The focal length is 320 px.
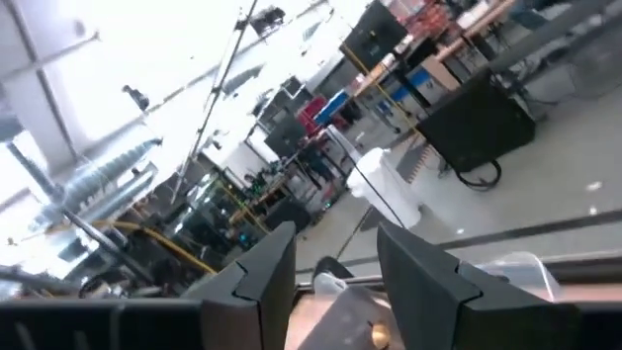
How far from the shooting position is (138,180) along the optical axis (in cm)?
456.0

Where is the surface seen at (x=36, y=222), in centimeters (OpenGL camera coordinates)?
(-310.1, -54.2, -358.9)

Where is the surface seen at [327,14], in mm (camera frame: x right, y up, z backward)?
(243, 2298, -4597)

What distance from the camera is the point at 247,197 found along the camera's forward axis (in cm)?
498.9

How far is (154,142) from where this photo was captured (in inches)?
177.33

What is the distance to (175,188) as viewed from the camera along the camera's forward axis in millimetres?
4815

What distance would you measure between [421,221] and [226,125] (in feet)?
11.619

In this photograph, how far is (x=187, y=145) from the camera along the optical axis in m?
4.864

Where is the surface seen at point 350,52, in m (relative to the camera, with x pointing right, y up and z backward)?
(0.377, 1.158, -3.053)

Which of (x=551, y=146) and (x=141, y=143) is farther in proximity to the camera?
(x=141, y=143)

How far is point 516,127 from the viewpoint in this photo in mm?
2160

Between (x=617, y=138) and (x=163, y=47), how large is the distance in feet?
13.133

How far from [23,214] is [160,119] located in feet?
6.200

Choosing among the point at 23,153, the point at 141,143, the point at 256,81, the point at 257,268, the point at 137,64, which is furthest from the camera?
the point at 256,81

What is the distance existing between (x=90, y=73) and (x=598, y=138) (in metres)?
4.018

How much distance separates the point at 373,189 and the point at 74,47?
277.1 centimetres

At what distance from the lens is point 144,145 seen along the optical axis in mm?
4411

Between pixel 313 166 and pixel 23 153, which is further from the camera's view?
pixel 313 166

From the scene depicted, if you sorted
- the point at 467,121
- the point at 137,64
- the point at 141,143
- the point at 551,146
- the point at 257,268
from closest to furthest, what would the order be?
the point at 257,268 < the point at 551,146 < the point at 467,121 < the point at 137,64 < the point at 141,143

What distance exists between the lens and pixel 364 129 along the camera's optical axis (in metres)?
5.061

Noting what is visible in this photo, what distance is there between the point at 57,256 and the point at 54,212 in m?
0.841

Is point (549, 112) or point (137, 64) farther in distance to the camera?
point (137, 64)

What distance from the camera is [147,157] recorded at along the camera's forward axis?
4.527m
